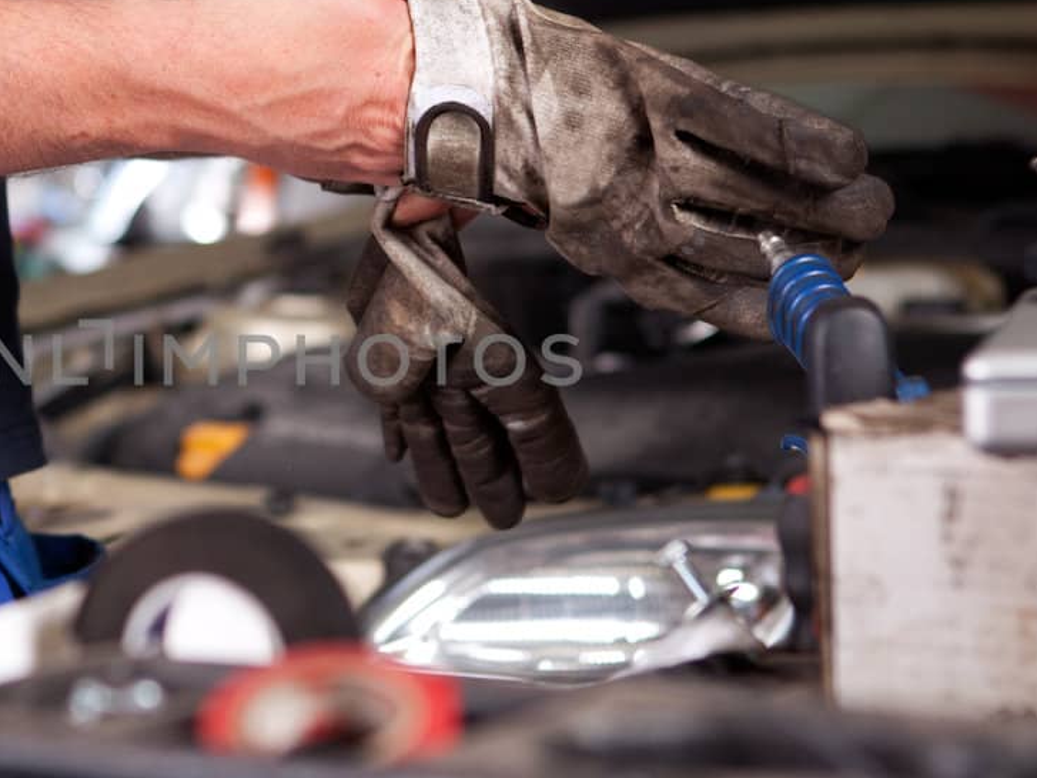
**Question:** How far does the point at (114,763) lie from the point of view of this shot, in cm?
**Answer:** 67.4 cm

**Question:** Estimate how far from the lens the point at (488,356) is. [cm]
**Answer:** 117.2 cm

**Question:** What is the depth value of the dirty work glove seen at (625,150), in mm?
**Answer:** 1104 mm

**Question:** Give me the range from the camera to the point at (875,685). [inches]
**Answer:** 33.4 in

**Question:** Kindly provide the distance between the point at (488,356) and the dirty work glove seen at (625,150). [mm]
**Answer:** 125 mm

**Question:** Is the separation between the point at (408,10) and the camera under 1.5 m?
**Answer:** yes

